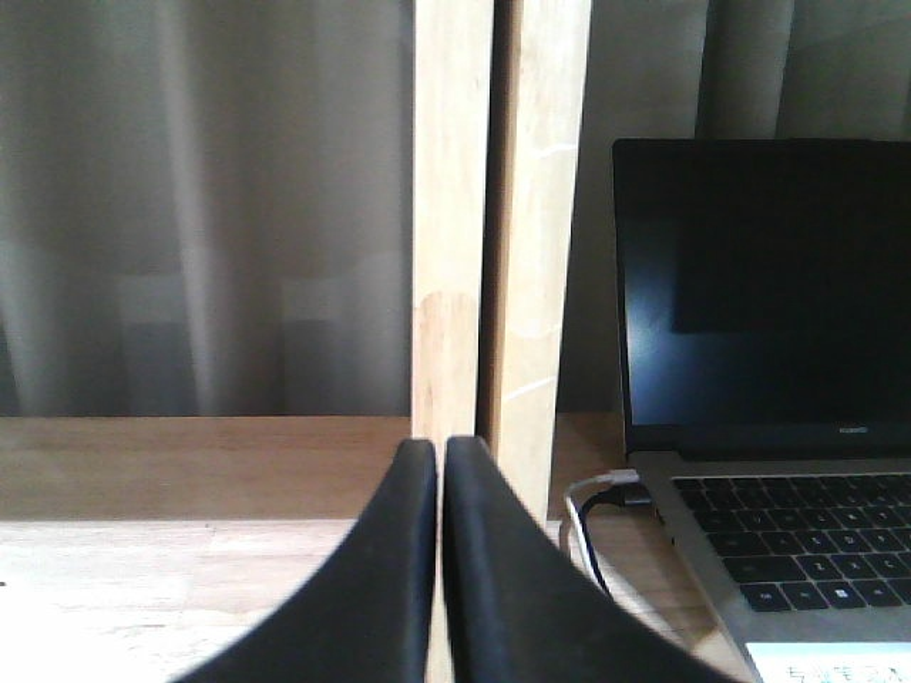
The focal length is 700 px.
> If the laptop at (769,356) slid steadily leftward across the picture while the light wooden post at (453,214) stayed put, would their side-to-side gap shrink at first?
Yes
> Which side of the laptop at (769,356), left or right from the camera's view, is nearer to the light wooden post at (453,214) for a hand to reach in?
Left
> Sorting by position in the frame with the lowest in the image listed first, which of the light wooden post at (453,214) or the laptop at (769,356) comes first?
The laptop
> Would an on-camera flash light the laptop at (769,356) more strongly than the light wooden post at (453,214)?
No
